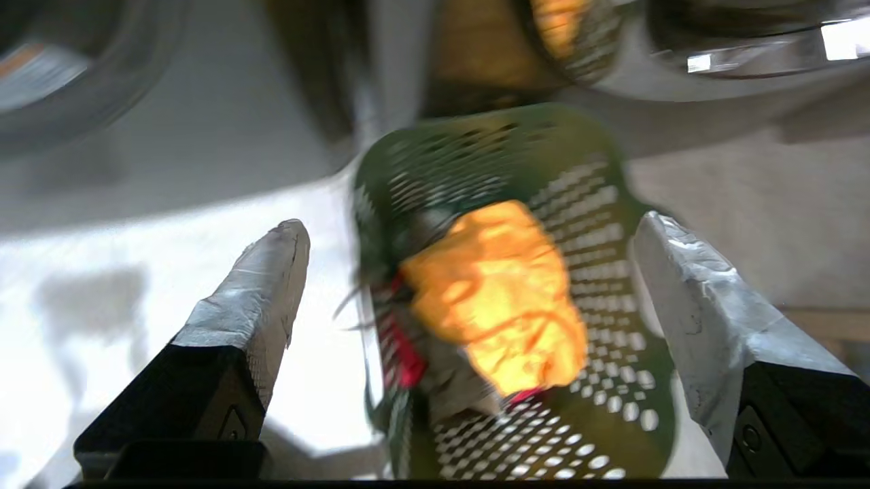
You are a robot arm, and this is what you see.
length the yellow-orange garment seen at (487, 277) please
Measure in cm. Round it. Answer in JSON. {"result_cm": 24}
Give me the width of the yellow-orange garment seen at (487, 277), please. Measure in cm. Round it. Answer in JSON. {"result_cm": 17}
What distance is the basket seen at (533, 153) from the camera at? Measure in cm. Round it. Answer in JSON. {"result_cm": 52}
